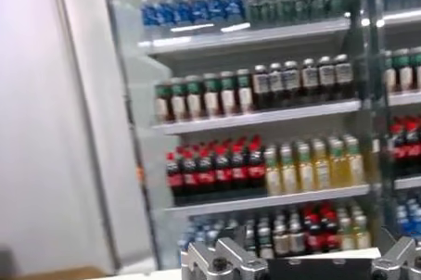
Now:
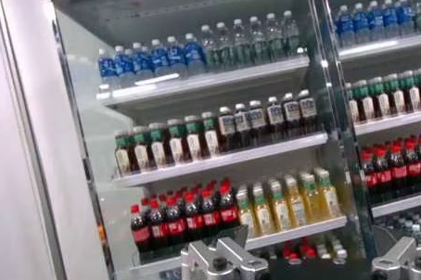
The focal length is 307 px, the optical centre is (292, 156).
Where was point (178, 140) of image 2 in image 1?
[213, 94]
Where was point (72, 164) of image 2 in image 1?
[115, 108]
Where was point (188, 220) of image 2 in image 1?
[219, 172]
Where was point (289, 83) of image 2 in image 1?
[329, 45]
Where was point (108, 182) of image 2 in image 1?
[146, 128]
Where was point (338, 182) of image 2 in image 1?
[366, 150]
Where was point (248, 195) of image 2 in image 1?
[276, 154]
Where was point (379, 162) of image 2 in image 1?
[409, 136]
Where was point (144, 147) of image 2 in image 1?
[181, 99]
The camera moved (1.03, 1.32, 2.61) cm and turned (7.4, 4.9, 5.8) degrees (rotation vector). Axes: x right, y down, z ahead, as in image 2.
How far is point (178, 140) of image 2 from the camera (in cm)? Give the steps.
Match in image 1: (213, 94)
Lens distortion: small
Without the rotation = (213, 94) rotated by (-7.4, -4.9, -5.8) degrees = (182, 143)
Shift in x = 182 - 178 = 4 px, too small to triangulate
Depth by eye ≈ 126.0 cm
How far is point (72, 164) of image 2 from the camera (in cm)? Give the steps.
Match in image 1: (115, 108)
Lens distortion: small
Without the rotation = (115, 108) rotated by (-7.4, -4.9, -5.8) degrees = (78, 167)
Shift in x = 78 - 72 = 6 px, too small to triangulate
Depth by eye ≈ 181.1 cm
